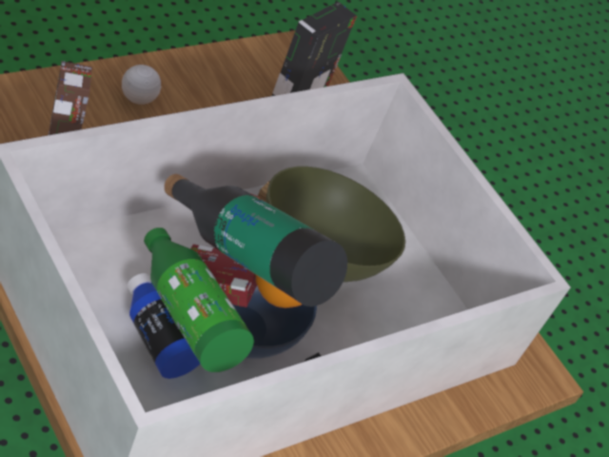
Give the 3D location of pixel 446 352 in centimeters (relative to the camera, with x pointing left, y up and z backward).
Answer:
(-17.3, -15.1, -143.8)

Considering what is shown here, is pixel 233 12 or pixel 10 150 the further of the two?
pixel 233 12

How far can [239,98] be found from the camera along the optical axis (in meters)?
1.799

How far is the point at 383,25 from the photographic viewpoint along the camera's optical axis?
366.8 cm

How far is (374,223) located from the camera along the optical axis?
1601 mm

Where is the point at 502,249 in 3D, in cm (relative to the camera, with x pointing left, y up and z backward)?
(-26.0, -2.8, -155.3)

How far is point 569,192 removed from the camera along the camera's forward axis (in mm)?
3389

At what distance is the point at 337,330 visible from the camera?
5.075ft

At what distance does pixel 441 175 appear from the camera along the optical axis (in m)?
1.628

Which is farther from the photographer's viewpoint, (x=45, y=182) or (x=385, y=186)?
(x=385, y=186)

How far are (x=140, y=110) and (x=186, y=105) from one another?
73 mm

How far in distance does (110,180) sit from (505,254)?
520 millimetres

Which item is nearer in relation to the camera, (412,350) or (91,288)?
(412,350)

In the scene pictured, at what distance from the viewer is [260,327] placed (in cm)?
150.9

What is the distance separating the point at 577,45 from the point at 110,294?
2770 millimetres

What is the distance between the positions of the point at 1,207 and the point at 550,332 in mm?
1909

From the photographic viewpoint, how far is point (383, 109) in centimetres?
169.1
